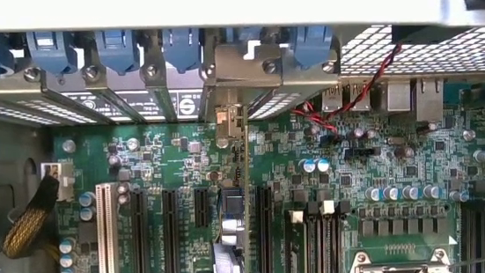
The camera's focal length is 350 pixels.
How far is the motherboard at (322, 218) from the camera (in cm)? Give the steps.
Physical size ≈ 28.0 cm
Edge pixels: (57, 218), (473, 218)
Size in the image = 473 - 57 = 416 px
Depth = focal length · physical size / size in the image = 350 · 28.0 / 416 = 23.6 cm
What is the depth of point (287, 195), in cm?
23.2
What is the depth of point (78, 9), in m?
0.074
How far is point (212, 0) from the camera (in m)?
0.075
